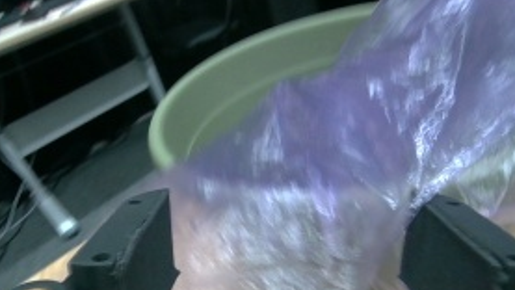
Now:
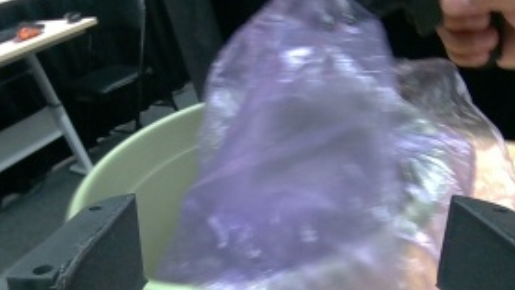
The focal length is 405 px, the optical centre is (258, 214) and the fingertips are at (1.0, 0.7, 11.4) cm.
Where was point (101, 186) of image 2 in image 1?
[175, 118]
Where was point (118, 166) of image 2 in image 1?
[191, 96]
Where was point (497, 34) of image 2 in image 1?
out of view
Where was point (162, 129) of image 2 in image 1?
[240, 57]
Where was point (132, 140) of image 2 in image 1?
[207, 68]
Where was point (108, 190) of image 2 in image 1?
[183, 123]
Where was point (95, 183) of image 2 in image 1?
[169, 114]
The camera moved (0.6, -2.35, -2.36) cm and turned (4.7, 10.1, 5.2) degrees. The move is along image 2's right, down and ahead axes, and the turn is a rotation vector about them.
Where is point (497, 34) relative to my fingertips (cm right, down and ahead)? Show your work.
Same point in image 1: out of view, so can't triangulate
Depth ≈ 27.9 cm
Right of the camera ≈ 16.7 cm
Down from the camera ≈ -12.5 cm
Offset = (right, down, depth) - fingertips = (16.7, -12.5, 27.9) - (1.0, 0.7, 11.4) = (15.7, -13.2, 16.5) cm
Would the fingertips close on that exact spot? no
